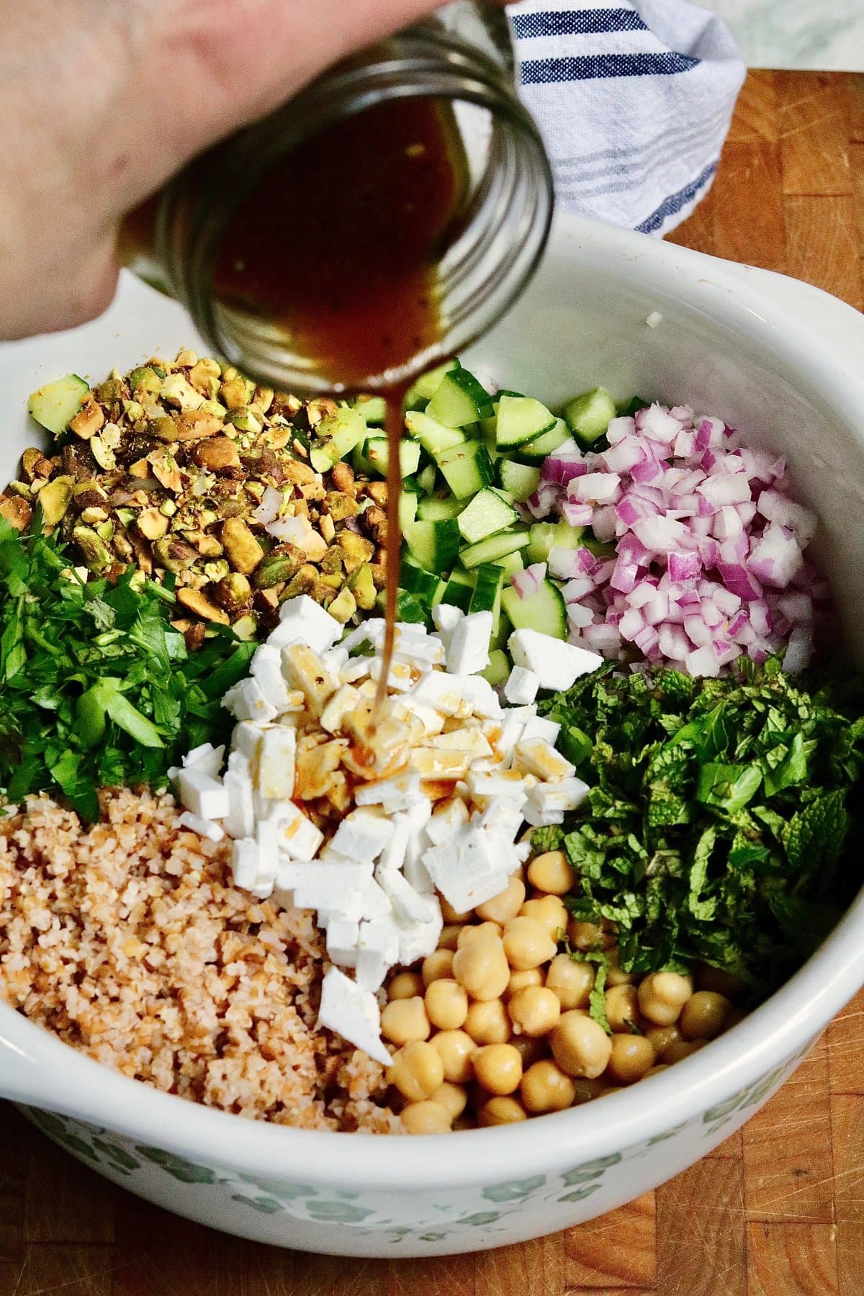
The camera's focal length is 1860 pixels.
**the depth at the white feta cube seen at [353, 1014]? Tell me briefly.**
I'd say 36.9 cm.

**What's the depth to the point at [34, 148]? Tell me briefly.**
The point at [34, 148] sits about 27.8 cm away.

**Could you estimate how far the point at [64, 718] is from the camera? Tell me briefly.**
The point at [64, 718] sits about 39.3 cm away.

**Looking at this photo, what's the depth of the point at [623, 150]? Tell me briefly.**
Maybe 47.3 cm.

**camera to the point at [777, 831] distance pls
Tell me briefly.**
Estimated at 37.7 cm.

